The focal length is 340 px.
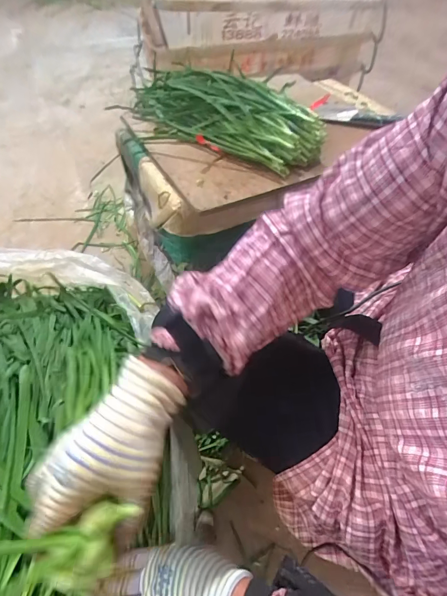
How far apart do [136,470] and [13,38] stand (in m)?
2.286

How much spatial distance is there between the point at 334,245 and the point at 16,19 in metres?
2.227

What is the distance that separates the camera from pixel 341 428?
1.187ft

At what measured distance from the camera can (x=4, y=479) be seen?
1.257 feet

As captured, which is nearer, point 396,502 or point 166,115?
point 396,502

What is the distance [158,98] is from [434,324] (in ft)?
2.181

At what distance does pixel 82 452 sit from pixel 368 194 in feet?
0.922

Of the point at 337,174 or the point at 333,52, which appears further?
the point at 333,52

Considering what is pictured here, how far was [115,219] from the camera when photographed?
3.429 ft

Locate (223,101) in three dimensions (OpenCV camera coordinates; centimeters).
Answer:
(0.0, -34.8, 60.1)

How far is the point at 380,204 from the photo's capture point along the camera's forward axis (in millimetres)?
257

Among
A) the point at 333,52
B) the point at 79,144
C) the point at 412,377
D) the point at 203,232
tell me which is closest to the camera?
the point at 412,377

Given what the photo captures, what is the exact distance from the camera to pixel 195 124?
0.630m

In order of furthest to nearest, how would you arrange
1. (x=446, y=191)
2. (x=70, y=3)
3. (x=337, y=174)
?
(x=70, y=3) > (x=337, y=174) > (x=446, y=191)

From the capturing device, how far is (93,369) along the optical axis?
1.482 ft

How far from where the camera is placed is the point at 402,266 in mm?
332

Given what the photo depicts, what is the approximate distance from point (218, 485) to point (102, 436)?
495mm

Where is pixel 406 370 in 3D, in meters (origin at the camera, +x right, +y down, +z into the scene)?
(0.144, 0.057, 0.266)

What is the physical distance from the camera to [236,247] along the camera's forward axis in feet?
1.104

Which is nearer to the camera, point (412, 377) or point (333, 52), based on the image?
point (412, 377)

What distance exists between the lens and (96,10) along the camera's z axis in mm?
1429

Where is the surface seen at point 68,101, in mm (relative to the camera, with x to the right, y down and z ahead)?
(-617, -779, 1347)

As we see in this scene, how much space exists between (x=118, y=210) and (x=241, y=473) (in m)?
0.818
